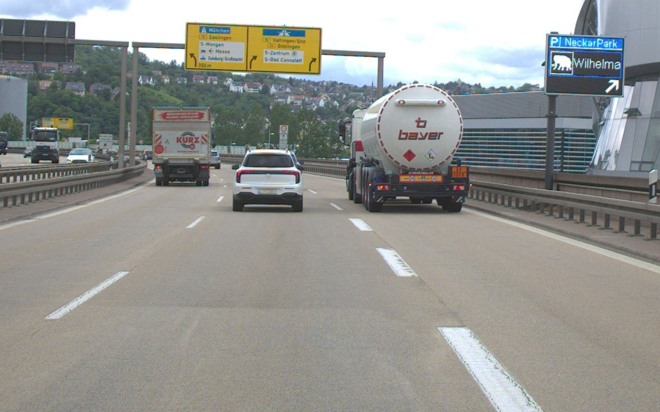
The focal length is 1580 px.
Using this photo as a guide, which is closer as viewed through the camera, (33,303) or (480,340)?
(480,340)

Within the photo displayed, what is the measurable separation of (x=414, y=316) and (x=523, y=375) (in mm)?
3927

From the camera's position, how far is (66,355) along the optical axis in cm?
1178

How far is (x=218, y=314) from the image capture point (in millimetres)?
14929

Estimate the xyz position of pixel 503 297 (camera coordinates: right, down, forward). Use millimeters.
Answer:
(1871, 982, 16977)

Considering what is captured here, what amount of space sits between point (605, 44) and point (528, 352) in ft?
99.2

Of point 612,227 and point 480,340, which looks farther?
point 612,227

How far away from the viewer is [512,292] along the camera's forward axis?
17632mm

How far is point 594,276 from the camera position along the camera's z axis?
777 inches

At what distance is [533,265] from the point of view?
21.8 metres

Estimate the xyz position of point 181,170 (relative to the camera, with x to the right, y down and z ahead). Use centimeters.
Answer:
(-656, -155, 6967)

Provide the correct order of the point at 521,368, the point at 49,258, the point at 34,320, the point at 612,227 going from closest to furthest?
the point at 521,368 < the point at 34,320 < the point at 49,258 < the point at 612,227

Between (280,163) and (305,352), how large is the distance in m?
28.5

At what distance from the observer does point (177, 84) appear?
6903cm

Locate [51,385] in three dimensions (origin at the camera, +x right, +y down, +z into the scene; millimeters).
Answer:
(-1817, 1167, 10350)

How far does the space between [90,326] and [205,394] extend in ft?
12.7

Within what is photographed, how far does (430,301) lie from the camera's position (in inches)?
641

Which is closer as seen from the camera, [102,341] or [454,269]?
[102,341]

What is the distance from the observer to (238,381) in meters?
10.6

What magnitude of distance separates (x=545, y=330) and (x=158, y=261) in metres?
8.90

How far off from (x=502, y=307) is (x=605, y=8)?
26551 mm

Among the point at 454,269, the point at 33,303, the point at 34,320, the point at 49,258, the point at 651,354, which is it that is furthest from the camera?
the point at 49,258

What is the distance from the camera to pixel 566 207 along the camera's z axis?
37839 millimetres
